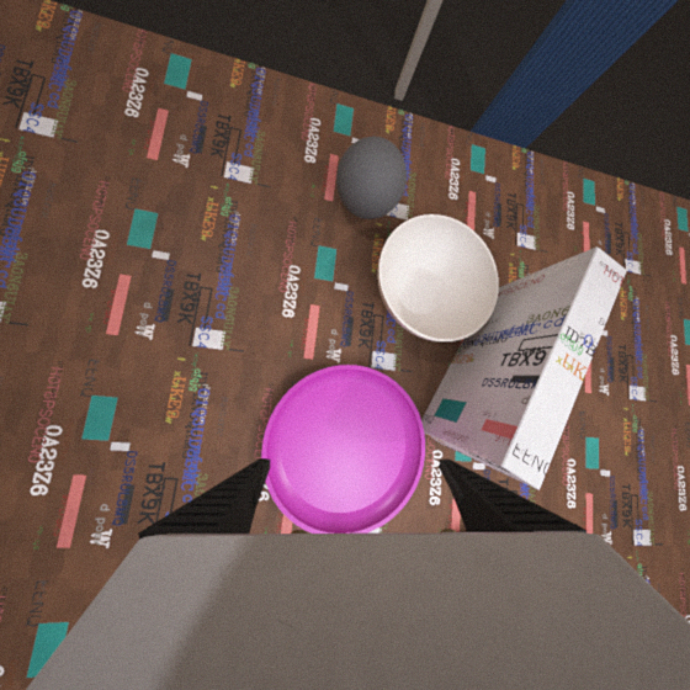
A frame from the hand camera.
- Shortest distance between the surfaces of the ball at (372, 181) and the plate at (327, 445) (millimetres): 144 millimetres
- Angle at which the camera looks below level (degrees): 77 deg
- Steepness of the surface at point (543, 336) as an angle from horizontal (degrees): 90 deg
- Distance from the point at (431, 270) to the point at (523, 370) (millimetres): 144 millimetres
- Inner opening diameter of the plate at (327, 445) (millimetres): 144 millimetres
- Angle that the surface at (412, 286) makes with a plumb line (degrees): 90 deg
